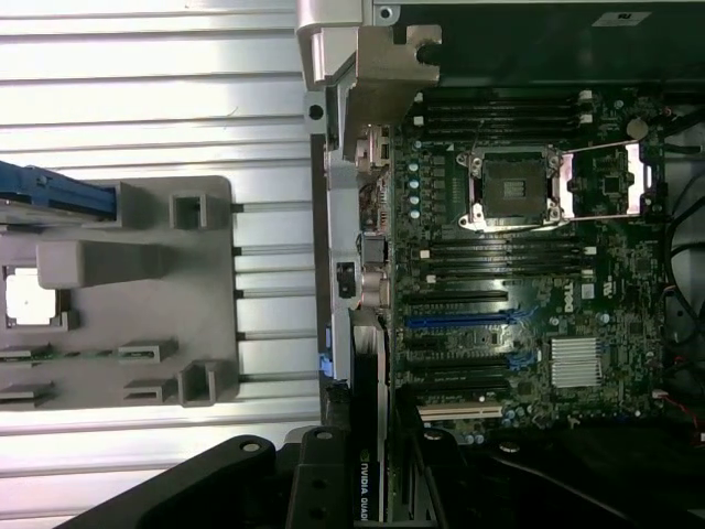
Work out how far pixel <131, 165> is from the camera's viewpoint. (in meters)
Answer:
0.402 m
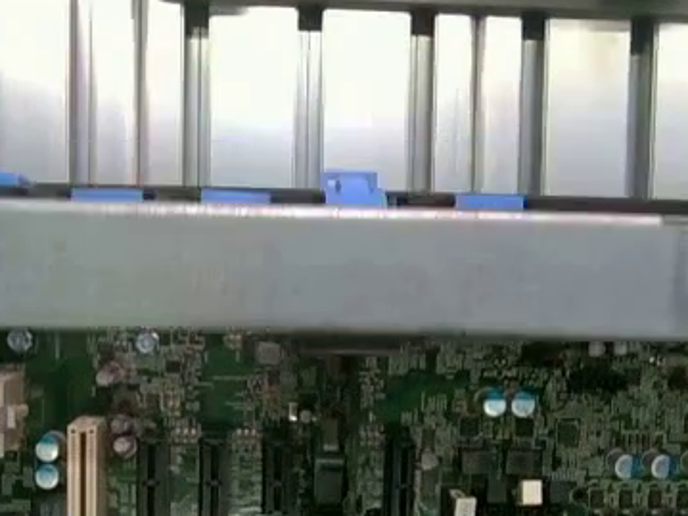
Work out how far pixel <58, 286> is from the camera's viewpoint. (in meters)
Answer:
0.097 m
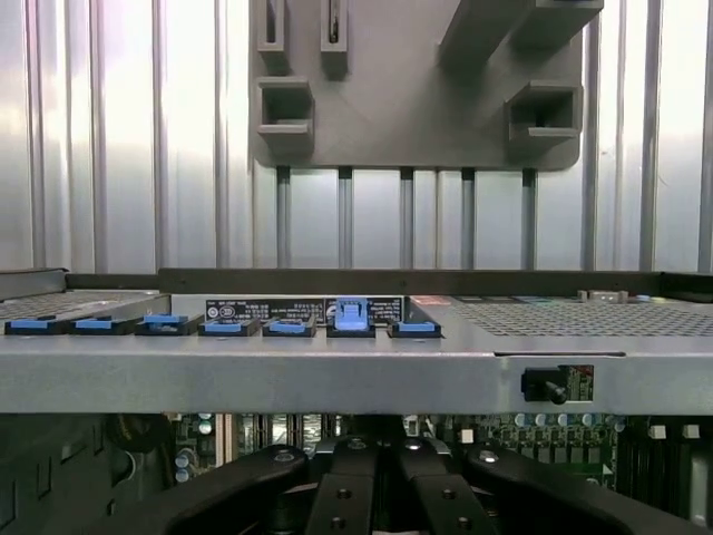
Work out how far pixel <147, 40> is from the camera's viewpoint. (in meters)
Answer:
0.280 m
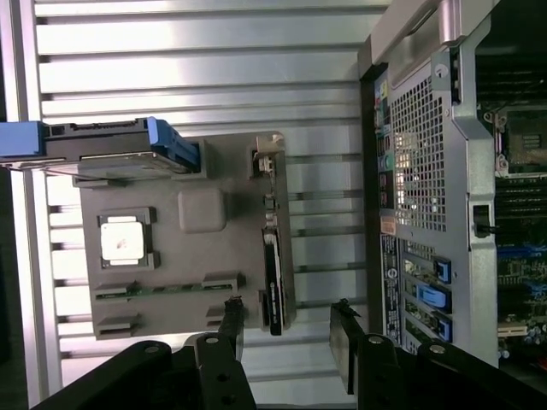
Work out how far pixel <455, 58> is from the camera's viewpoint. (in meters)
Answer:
0.215 m
